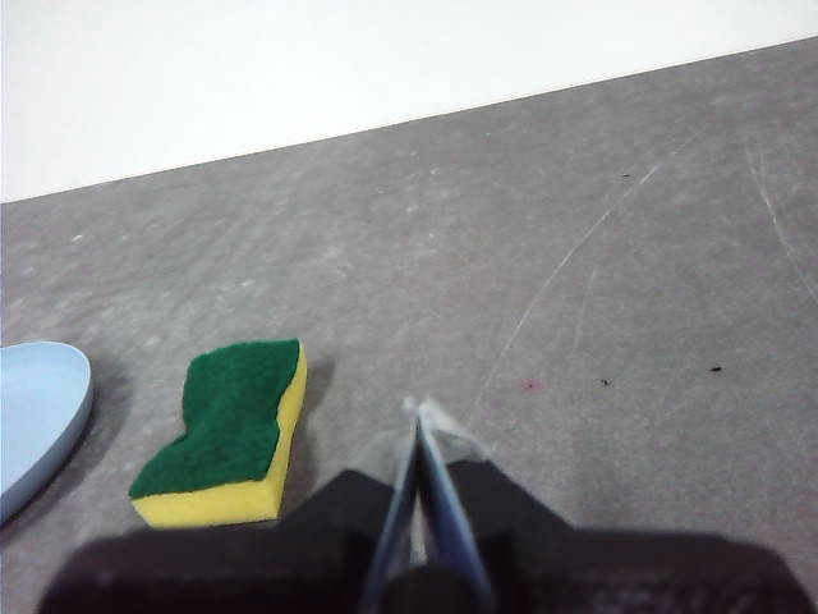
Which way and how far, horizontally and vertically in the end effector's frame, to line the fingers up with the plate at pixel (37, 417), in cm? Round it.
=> Left by 24 cm, down by 13 cm
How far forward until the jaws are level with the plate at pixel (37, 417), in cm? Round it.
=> ~20 cm
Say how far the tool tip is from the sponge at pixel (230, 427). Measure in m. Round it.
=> ~0.17 m
